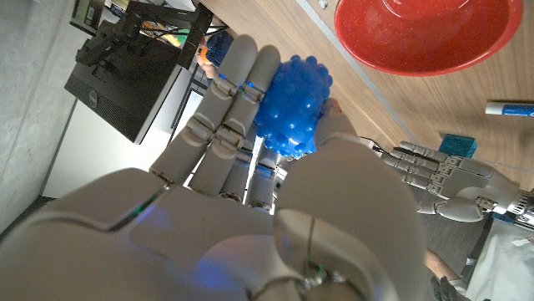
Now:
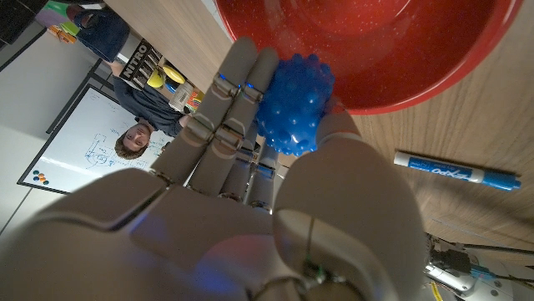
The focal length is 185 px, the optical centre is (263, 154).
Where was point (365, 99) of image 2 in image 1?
[443, 63]
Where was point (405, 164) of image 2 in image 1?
[499, 112]
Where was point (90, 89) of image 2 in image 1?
[192, 92]
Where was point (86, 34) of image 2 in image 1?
[211, 52]
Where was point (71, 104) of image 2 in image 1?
[182, 105]
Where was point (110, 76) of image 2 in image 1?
[203, 79]
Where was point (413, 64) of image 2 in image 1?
[479, 34]
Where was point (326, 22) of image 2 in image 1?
[410, 14]
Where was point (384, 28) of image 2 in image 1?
[458, 10]
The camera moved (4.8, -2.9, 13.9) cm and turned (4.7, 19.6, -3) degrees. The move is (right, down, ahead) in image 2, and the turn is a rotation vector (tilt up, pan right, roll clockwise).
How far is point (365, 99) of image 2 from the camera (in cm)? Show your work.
Same point in image 1: (443, 63)
Lens distortion: small, but non-square pixels can throw off triangulation
Depth by eye ≈ 15.8 cm
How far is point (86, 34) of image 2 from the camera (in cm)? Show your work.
Same point in image 1: (211, 52)
Lens distortion: small, but non-square pixels can throw off triangulation
Depth by eye ≈ 45.4 cm
